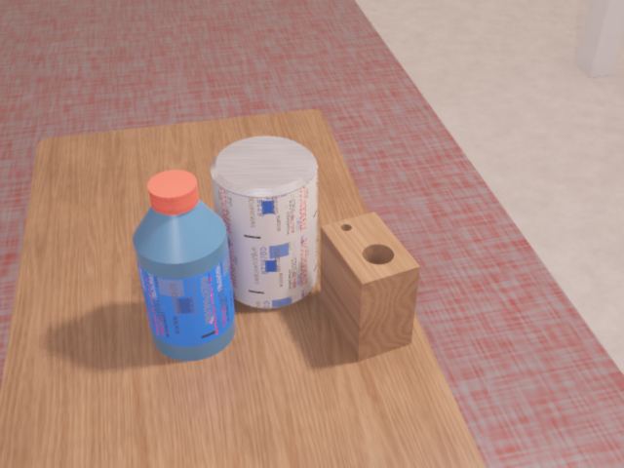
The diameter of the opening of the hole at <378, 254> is 2 cm.
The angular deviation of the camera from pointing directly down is 51°.
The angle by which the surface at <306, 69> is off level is 0°.
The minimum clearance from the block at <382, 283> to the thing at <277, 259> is 1 cm.
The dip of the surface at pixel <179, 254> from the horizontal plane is 56°.
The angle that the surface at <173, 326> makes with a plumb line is 0°.
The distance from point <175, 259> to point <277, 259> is 9 cm.
